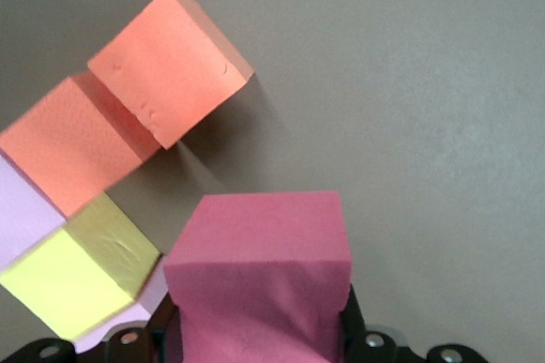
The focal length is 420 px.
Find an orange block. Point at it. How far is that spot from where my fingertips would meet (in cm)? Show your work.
Where the fingertips would meet: pixel (263, 315), depth ≈ 16.4 cm
Orange block: pixel (172, 67), depth ≈ 21.5 cm
Forward = object depth - fingertip depth = 21.5 - 16.4 = 5.1 cm
Right of the fingertips ≈ -5.0 cm
Down from the fingertips ≈ -10.9 cm
Total distance = √(forward² + right² + down²) = √(5.1² + (-5.0)² + (-10.9)²) = 13.0 cm
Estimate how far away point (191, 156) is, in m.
0.29
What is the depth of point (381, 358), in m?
0.11
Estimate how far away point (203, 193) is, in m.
0.30
